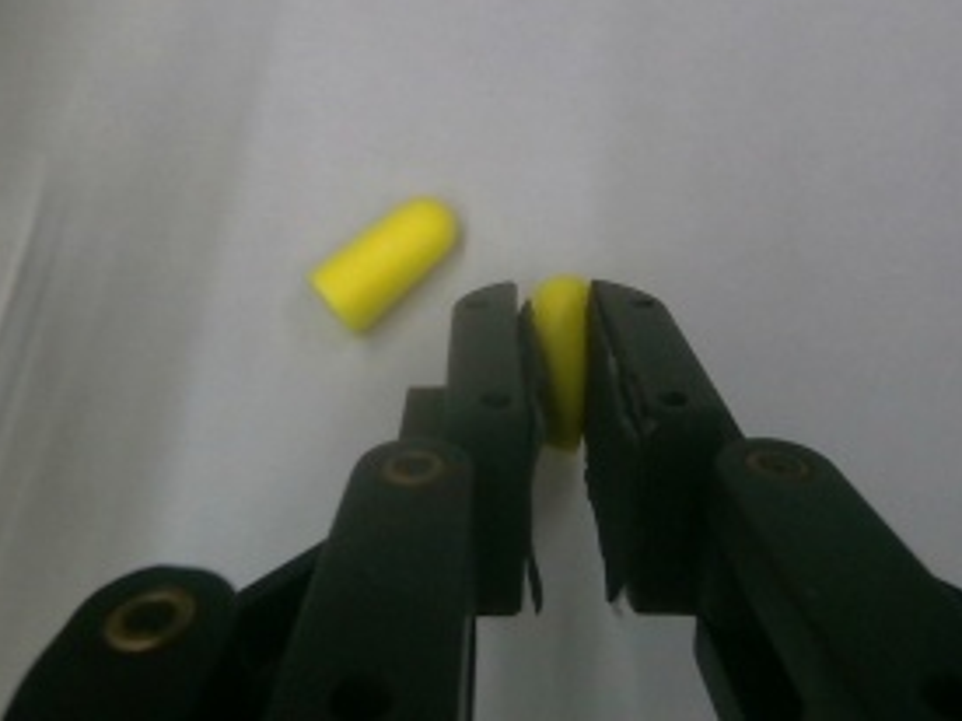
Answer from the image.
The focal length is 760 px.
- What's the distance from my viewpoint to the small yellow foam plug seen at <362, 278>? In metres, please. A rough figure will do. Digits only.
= 0.12
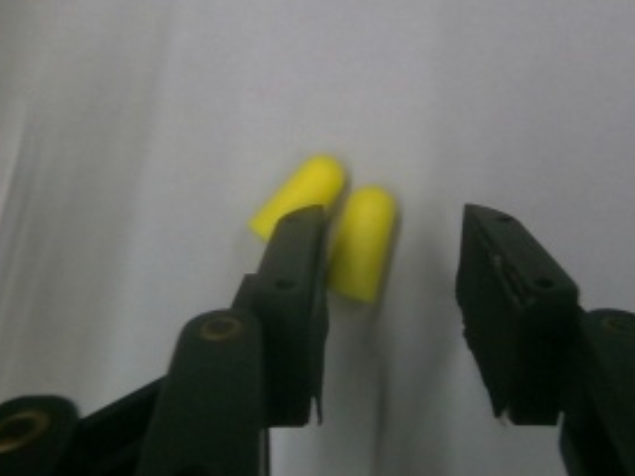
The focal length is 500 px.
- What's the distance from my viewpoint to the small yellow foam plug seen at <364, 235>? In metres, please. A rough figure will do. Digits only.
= 0.11
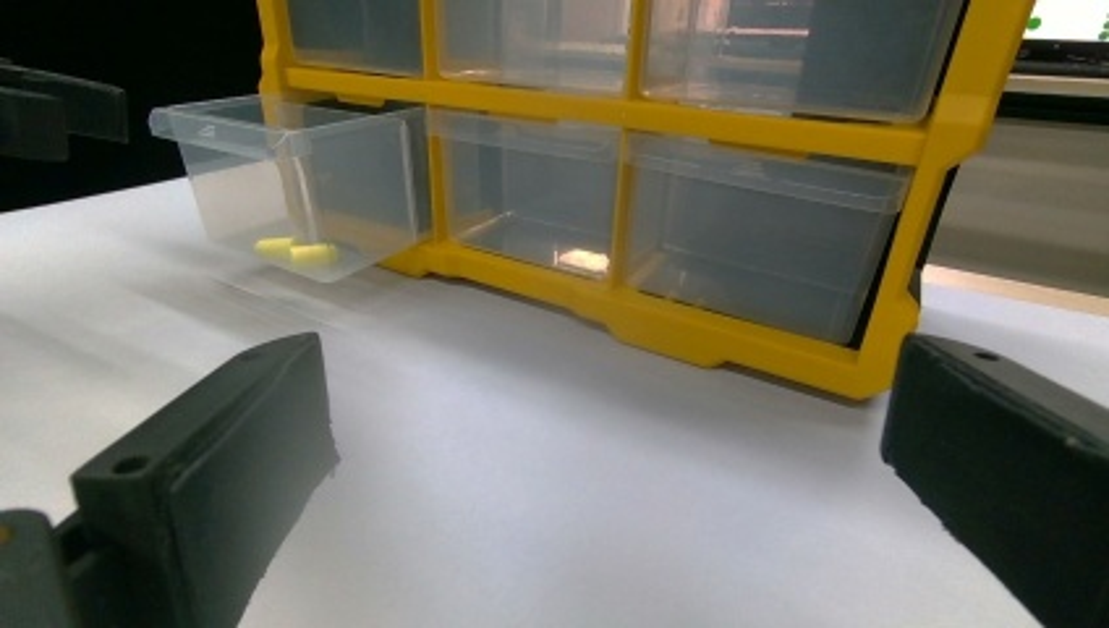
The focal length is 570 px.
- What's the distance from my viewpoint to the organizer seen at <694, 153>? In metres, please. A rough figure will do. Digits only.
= 0.24
